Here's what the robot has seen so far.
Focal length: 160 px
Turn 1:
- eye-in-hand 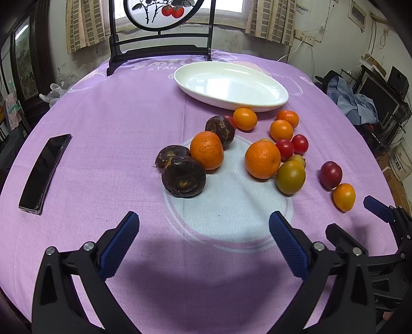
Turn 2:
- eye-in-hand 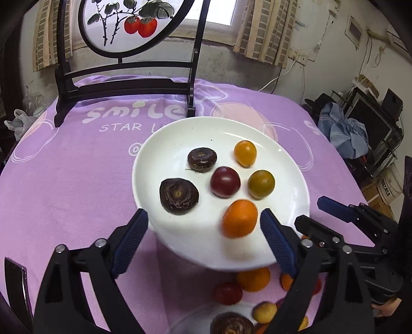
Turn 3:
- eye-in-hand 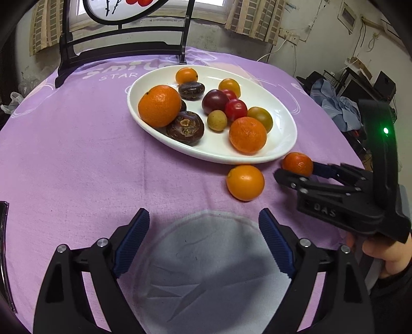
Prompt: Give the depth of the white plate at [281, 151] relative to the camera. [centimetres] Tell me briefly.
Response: Roughly 16.2 centimeters from the viewpoint.

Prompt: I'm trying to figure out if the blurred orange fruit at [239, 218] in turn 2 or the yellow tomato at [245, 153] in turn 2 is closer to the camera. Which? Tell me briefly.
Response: Should be the blurred orange fruit.

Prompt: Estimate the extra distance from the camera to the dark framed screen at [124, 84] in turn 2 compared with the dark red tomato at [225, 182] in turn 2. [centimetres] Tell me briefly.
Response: 11.4 centimeters.

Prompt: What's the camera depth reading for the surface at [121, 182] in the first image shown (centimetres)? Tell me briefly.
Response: Estimated at 17.0 centimeters.

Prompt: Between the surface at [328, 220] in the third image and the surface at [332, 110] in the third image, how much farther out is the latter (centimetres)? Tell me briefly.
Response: That's about 60.2 centimeters.

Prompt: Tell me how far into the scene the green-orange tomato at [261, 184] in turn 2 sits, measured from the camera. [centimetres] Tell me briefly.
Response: The camera is 19.1 centimeters from the green-orange tomato at [261, 184] in turn 2.

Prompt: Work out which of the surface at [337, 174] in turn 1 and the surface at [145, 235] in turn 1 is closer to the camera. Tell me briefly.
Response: The nearer one is the surface at [145, 235] in turn 1.

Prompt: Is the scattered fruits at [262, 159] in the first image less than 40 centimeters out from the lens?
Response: Yes.

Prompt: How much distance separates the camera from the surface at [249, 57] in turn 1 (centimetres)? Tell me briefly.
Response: About 49.5 centimeters.

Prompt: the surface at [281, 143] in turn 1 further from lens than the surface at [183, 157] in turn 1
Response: Yes.

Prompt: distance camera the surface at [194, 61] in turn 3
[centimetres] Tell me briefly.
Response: The camera is 36.6 centimeters from the surface at [194, 61] in turn 3.

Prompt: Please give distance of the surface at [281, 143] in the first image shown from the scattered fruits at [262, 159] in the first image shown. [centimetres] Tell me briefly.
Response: Close to 5.8 centimeters.

